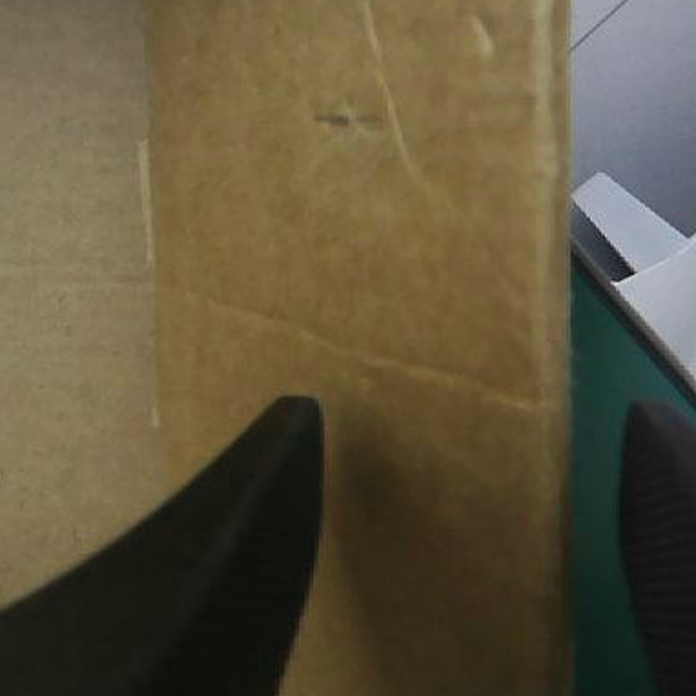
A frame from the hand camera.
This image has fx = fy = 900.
- Measured only along the gripper's pointing direction, how far away from the fingertips is the box at (372,163) in centimeters?
- 1.5cm more.
- In the wrist camera, up or down from the end effector centerline, how far is the box at (372,163) in centimeters?
- Nudge it 3.8cm up.
- Relative to where the hand is now, is the box at (372,163) left or right?
- Pretty sure it's left.
